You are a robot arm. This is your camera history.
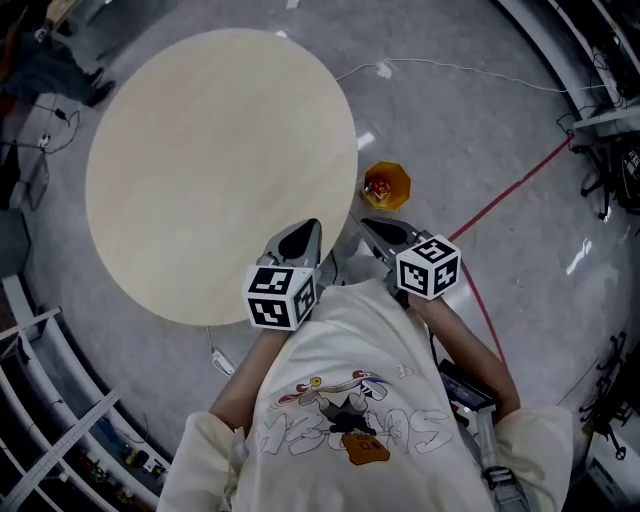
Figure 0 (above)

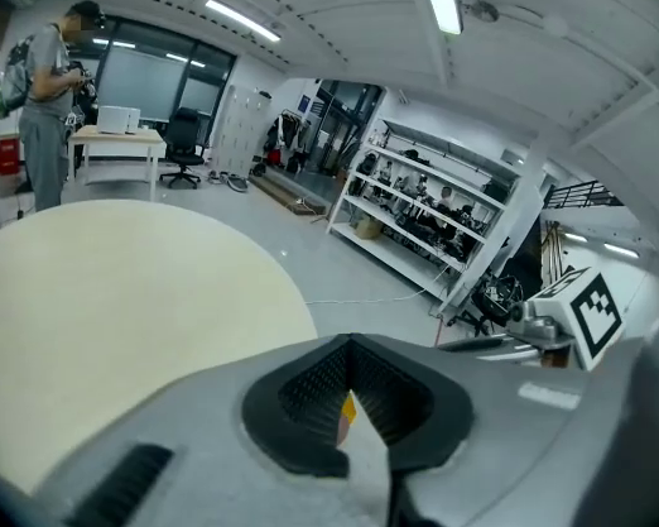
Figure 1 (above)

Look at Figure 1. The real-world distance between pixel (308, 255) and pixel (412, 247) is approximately 5.7 feet.
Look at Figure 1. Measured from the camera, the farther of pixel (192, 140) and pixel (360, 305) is pixel (192, 140).
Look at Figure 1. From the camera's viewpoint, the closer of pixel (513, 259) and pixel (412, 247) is pixel (513, 259).
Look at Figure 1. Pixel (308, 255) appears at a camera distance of 7.5 feet.
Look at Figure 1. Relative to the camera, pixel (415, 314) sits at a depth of 6.4 feet.
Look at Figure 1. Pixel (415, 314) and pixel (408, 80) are 11.5 feet apart.
